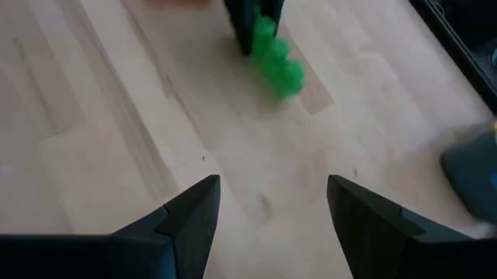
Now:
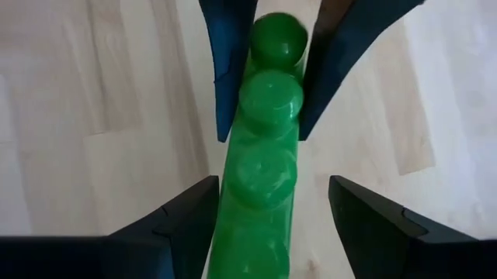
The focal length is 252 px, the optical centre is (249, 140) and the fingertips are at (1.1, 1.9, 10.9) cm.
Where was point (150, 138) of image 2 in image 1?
[98, 132]
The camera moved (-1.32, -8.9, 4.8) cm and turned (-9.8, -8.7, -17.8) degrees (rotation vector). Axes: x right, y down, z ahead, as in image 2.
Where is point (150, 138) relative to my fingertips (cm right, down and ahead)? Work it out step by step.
In image 1: (98, 132)
Lens distortion: small
Without the rotation = (98, 132) rotated by (9.8, 8.7, 17.8) degrees = (157, 52)
Shift in y = 52 − 138 = -86 px
Pixels from centre = 52 − 140 = -88 px
Depth = (focal length × move down − pixels from centre × move ahead) ÷ shift = (252 × (-8.9) − (-88) × 4.8) ÷ (-86) = (-2242.8 − (-422.4)) ÷ (-86) = -1820.4 ÷ (-86) = 21.2 cm
Right of the camera = (x − centre x) × depth ÷ focal length = (150 − 249) × 21.2 ÷ 252 = -8.3 cm
Down from the camera = (y − centre y) × depth ÷ focal length = (138 − 140) × 21.2 ÷ 252 = -0.2 cm
Offset = (right, down, depth) − fingertips = (-8.3, -0.2, 21.2) − (1.1, 1.9, 10.9) = (-9.4, -2.1, 10.3) cm
If I closed now, would that point be between the fingertips? no
